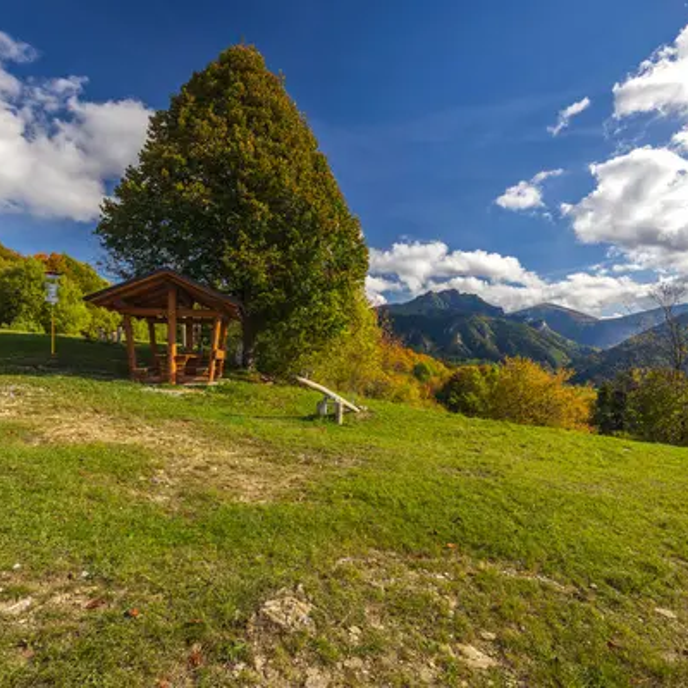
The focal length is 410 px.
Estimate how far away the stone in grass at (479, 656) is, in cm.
407.2
